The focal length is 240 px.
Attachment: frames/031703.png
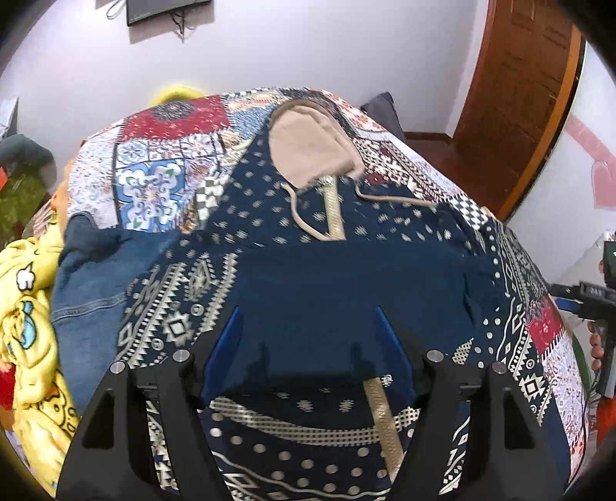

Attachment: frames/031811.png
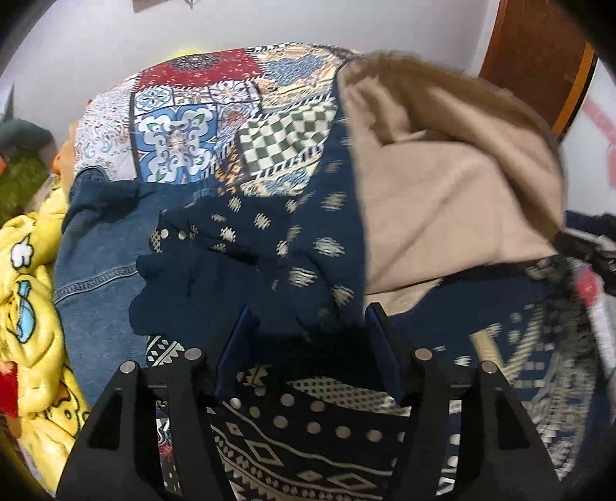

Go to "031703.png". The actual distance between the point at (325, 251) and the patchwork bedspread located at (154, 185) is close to 12.8 inches.
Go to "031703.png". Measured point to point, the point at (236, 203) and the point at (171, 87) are 40.8 inches apart.
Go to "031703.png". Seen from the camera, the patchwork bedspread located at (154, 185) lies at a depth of 13.2 inches.
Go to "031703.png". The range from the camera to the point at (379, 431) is 5.5 inches.
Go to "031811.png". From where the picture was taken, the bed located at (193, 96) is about 11.2 inches away.
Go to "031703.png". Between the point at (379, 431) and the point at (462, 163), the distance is 82.6 inches.
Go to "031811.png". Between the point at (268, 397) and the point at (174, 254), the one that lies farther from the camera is the point at (174, 254).
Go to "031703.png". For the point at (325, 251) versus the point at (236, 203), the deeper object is the point at (236, 203).
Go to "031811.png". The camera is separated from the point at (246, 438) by 4.3 inches.
